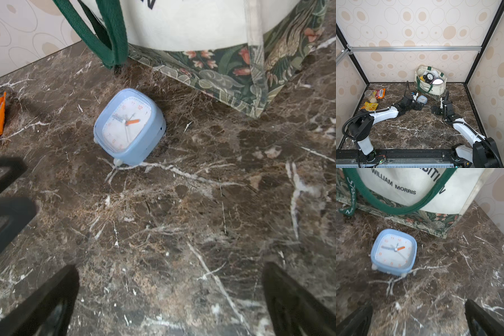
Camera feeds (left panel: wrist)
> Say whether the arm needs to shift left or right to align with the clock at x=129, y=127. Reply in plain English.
Pretty sure it's left.
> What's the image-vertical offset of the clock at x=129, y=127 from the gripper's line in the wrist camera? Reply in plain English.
0.6 inches up in the wrist view.
